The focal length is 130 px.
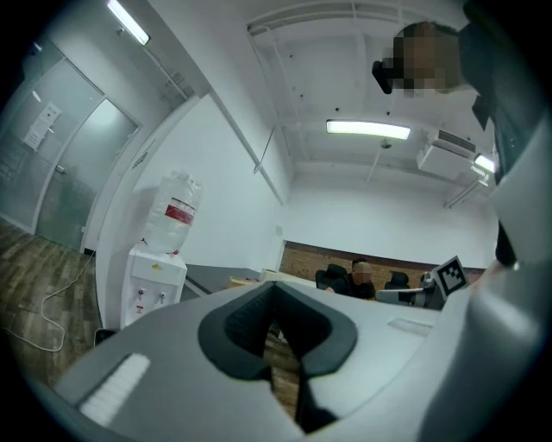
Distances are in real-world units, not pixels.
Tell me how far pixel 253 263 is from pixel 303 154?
2.42 m

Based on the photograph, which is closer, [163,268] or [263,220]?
[163,268]

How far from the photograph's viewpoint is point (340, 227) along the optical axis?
2.41m

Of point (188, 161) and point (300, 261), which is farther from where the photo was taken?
point (300, 261)

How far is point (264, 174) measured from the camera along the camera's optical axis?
1.89 metres

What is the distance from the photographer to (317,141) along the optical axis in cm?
226.1

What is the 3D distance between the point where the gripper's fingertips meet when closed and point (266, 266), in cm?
254.8

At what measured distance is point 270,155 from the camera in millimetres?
1887

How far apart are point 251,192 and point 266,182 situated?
441 mm

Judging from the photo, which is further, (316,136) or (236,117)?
(316,136)

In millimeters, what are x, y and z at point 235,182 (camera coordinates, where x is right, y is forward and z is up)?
(-429, 1377, 438)

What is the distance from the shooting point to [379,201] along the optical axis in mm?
2298

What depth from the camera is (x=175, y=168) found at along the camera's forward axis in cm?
75.1

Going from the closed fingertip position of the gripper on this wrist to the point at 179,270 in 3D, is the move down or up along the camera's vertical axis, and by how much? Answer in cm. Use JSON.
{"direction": "down", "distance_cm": 19.3}

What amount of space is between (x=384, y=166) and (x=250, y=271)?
3.14m

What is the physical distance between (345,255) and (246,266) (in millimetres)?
1878

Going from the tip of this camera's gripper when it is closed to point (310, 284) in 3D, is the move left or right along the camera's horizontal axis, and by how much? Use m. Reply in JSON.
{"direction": "right", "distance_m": 0.540}

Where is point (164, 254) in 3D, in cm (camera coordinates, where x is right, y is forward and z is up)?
(-58.9, 56.5, -17.2)

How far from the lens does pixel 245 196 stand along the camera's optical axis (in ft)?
5.17

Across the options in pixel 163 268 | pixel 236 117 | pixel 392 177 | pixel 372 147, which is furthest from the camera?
pixel 392 177

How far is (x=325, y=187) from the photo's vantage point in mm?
2795

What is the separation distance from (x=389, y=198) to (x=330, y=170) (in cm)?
143.5

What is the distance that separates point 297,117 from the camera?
1.71 metres

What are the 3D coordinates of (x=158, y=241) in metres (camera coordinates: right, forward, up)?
(-0.600, 0.538, -0.099)

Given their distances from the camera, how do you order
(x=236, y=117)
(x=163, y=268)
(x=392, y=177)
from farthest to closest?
(x=392, y=177) → (x=236, y=117) → (x=163, y=268)

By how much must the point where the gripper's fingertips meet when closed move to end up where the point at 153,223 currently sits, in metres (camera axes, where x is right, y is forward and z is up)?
(-0.618, 0.411, 0.048)

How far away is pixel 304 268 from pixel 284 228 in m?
0.92
